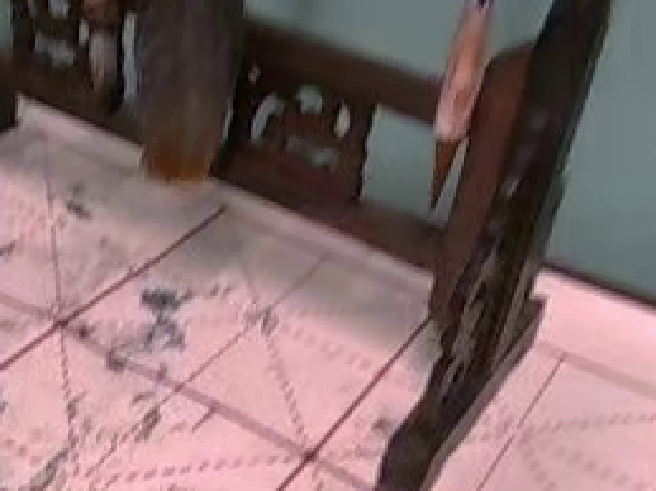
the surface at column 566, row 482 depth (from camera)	12 inches
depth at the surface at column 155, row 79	11 inches
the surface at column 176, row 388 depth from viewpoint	13 inches
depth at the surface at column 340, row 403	13 inches
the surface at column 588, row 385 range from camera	14 inches
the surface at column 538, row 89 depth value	10 inches
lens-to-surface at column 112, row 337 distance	13 inches
